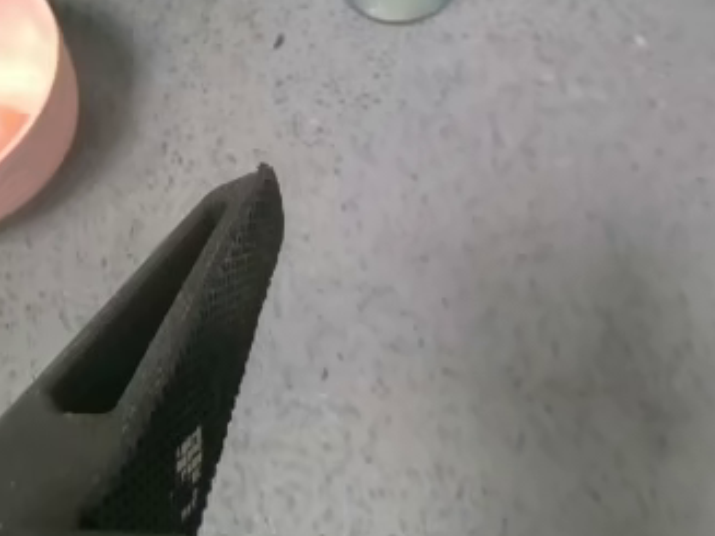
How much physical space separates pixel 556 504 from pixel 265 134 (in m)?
0.242

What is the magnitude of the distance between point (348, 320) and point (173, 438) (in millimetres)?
271

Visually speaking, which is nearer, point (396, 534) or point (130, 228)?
point (396, 534)

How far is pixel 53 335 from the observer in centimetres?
37.2

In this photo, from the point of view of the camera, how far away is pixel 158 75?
1.377 ft

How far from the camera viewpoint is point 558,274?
0.353 m

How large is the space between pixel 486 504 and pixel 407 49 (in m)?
0.252

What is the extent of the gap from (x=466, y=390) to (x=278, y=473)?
0.307 feet

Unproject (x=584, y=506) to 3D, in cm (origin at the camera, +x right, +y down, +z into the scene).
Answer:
(10.4, 10.9, 31.5)

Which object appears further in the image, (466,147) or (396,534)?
(466,147)

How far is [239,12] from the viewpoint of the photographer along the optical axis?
430 mm

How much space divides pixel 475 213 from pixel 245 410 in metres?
0.149

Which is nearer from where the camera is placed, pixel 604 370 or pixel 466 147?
pixel 604 370

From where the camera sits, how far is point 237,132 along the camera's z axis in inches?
15.79

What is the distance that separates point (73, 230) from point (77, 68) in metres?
0.101

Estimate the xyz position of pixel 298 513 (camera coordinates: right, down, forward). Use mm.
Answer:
(-24, 109, 330)

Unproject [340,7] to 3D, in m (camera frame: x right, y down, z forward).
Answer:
(-0.009, -0.155, 0.424)

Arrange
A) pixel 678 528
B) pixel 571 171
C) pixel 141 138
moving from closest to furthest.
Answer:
pixel 678 528
pixel 571 171
pixel 141 138

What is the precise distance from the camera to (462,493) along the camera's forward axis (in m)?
0.324

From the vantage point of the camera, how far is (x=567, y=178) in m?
0.371

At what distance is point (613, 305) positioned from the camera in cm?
34.4

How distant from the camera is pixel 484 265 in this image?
0.359 meters

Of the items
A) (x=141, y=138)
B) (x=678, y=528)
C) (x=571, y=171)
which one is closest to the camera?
(x=678, y=528)
